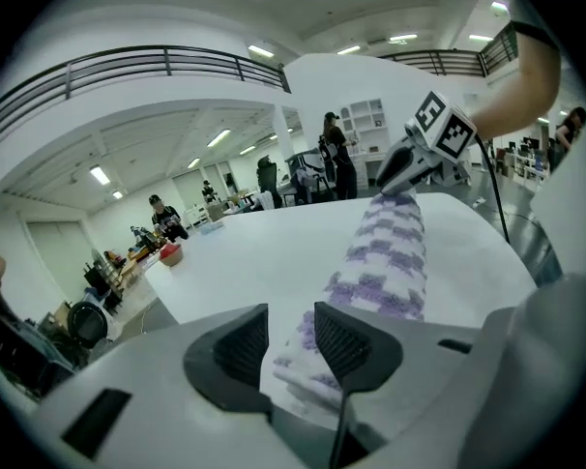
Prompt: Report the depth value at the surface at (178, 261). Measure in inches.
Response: Looks like 18.7 inches.

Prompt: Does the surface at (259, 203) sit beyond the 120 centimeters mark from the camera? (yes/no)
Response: Yes

